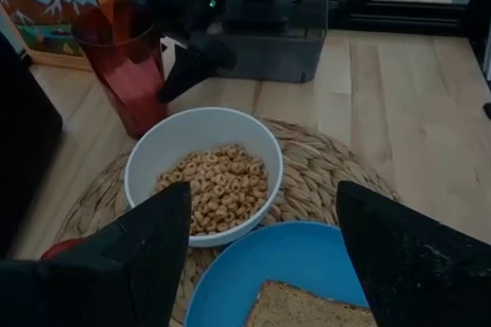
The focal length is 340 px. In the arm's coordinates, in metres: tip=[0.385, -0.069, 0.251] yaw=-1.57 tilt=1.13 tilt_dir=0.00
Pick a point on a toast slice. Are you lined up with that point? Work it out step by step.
Toast slice: pixel (286, 307)
Where the gripper would land if it went straight down: below the image
Gap right in the image ≈ 0.029 m
Gap up in the image ≈ 0.047 m
Image right, in the arm's axes = (cos(yaw), sin(yaw)) = (cos(-1.57), sin(-1.57)) = (0.001, -1.000)
Image up, in the arm's axes = (-sin(yaw), cos(yaw)) = (1.000, 0.001)
Move = gap right * image right + gap up * image up = 0.029 * (0.001, -1.000) + 0.047 * (1.000, 0.001) = (0.047, -0.029) m
Goal = tip + move = (0.385, -0.069) + (0.047, -0.029) = (0.432, -0.098) m
Distance to move = sqrt(0.047^2 + (-0.029)^2) = 0.055 m
Lined up (within 0.02 m)? 0.055 >= 0.02, so no
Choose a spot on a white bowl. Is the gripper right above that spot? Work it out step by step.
White bowl: pixel (202, 127)
Where the gripper would land if it went straight down: below the image
Gap right in the image ≈ -0.055 m
Gap up in the image ≈ 0.222 m
Image right, in the arm's axes = (cos(yaw), sin(yaw)) = (cos(-1.57), sin(-1.57)) = (0.001, -1.000)
Image up, in the arm's axes = (-sin(yaw), cos(yaw)) = (1.000, 0.001)
Move = gap right * image right + gap up * image up = -0.055 * (0.001, -1.000) + 0.222 * (1.000, 0.001) = (0.222, 0.055) m
Goal = tip + move = (0.385, -0.069) + (0.222, 0.055) = (0.607, -0.014) m
Distance to move = sqrt(0.222^2 + 0.055^2) = 0.229 m
Lined up (within 0.02 m)? 0.229 >= 0.02, so no
